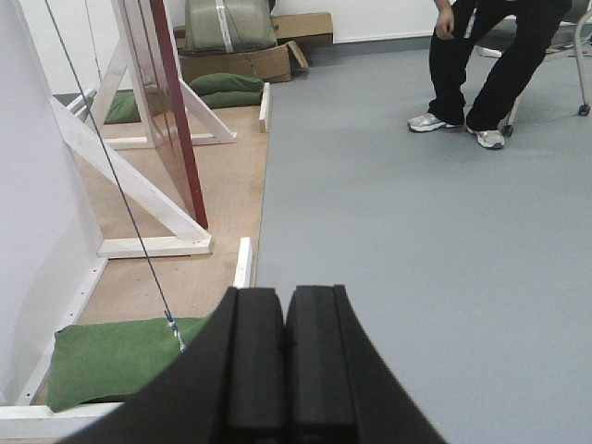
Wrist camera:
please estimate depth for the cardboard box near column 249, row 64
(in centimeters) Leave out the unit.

325.1

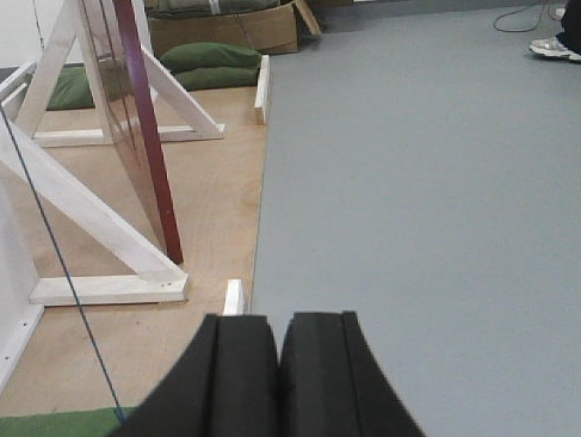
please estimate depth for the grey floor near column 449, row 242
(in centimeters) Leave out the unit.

166.7

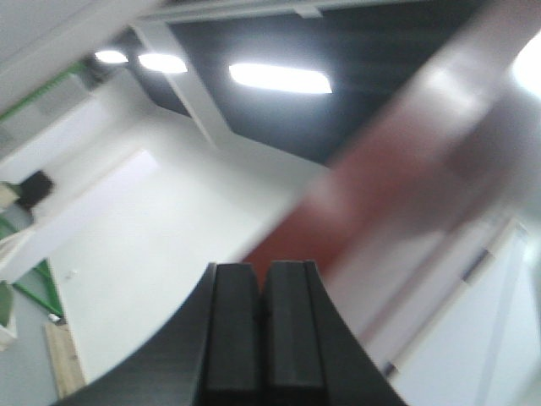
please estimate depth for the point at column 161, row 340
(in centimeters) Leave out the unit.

8.0

